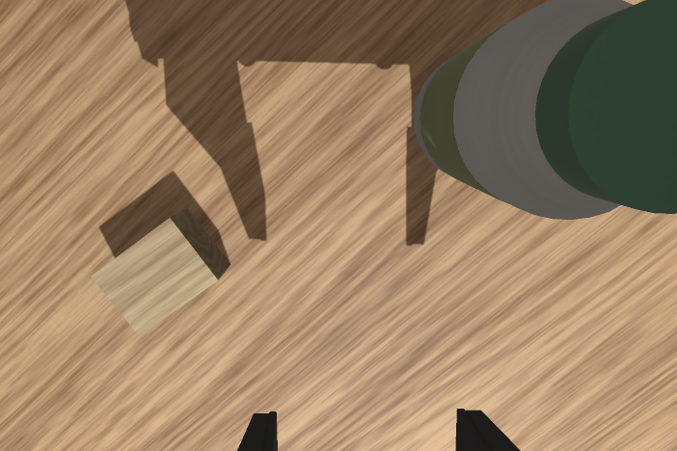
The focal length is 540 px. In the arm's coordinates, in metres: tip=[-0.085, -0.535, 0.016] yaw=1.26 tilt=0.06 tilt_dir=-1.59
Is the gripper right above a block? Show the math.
Block: pixel (162, 271)
Going straight down, the gripper lands at: (358, 333)
Offset right in the image ≈ -0.065 m
Offset up in the image ≈ 0.029 m
Image right, in the arm's axes = (cos(yaw), sin(yaw)) = (cos(1.26), sin(1.26)) = (0.306, 0.952)
Image up, in the arm's axes = (-sin(yaw), cos(yaw)) = (-0.952, 0.306)
Move = offset right × image right + offset up × image up = -0.065 × (0.306, 0.952) + 0.029 × (-0.952, 0.306) = (-0.047, -0.053) m
Target = tip + move = (-0.085, -0.535) + (-0.047, -0.053) = (-0.132, -0.588) m
Distance to move = √((-0.047)² + (-0.053)²) = 0.071 m
Lined up (within 0.02 m)? 0.071 ≥ 0.02, so no
